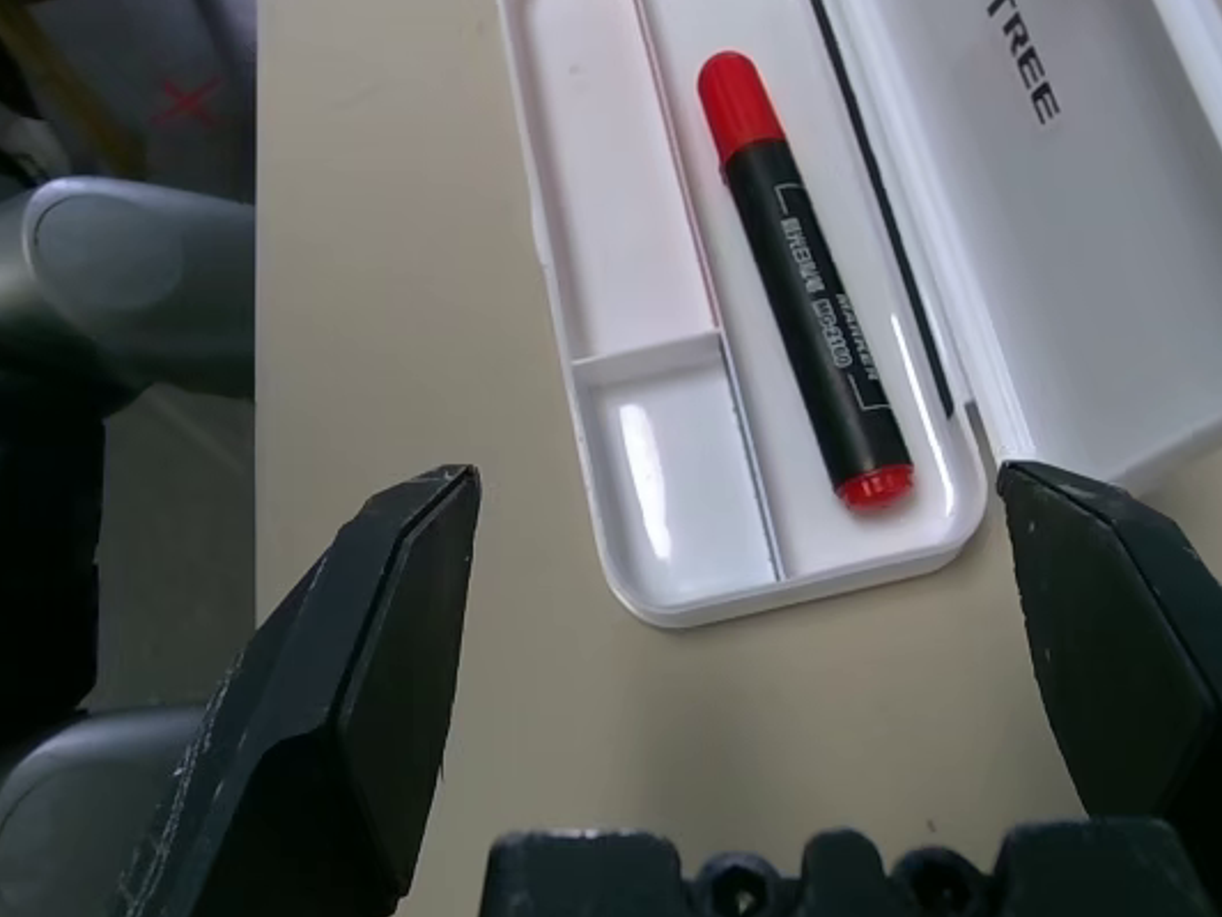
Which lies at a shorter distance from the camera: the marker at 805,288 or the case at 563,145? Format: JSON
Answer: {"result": "marker"}
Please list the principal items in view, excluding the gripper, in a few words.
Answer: Marker, open white case, beige table, grey and black machinery
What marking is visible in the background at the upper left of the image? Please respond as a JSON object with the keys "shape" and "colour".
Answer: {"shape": "X", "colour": "red"}
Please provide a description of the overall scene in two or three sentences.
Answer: An open white case rests on a beige tabletop, with a black marker that has a red cap and a red end lying inside it. The dark jaws of a gripper extend into view from the lower left and right. Beyond the left edge of the table, grey and black machinery is visible.
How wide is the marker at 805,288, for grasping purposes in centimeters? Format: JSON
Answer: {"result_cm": 1.7}
